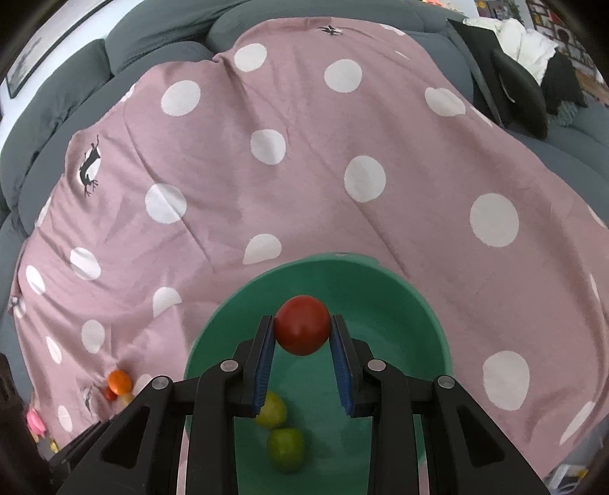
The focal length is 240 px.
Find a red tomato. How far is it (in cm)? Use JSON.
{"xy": [303, 325], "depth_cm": 10.7}
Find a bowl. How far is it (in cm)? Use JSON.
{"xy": [419, 304], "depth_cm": 14.4}
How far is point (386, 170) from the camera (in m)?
0.297
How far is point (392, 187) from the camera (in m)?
0.295
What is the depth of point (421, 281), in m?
0.258
